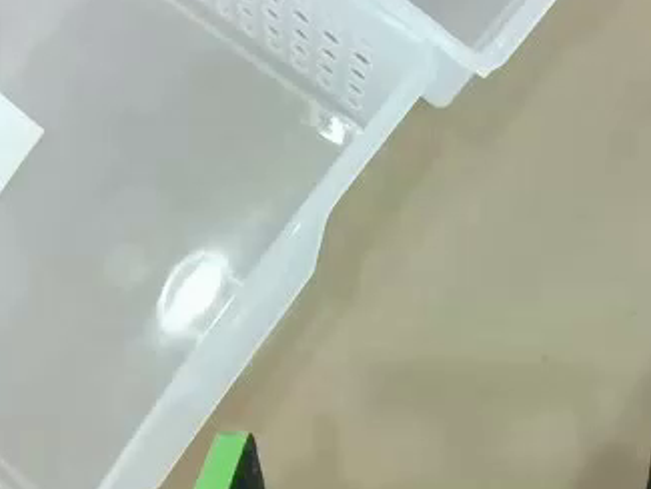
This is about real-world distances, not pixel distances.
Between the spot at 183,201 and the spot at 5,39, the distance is 106 mm.
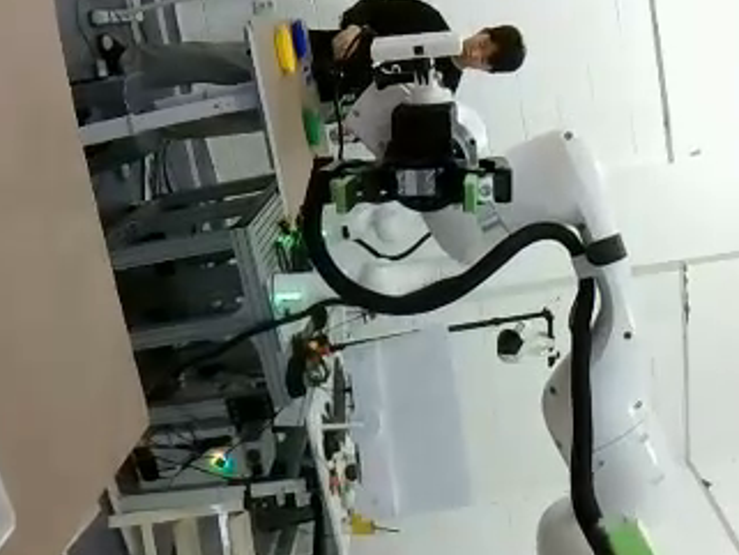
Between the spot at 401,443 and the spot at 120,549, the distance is 1094 mm.
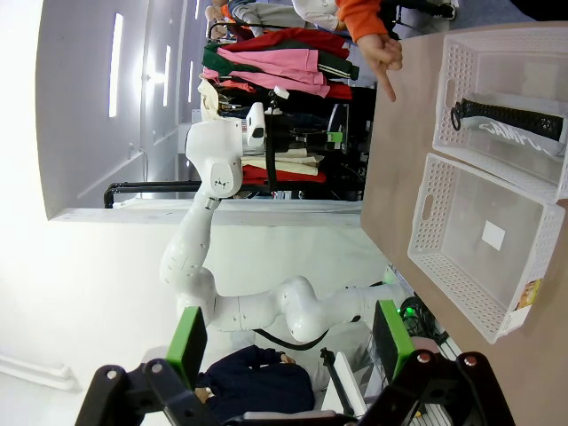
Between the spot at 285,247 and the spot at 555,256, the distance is 1736 mm.
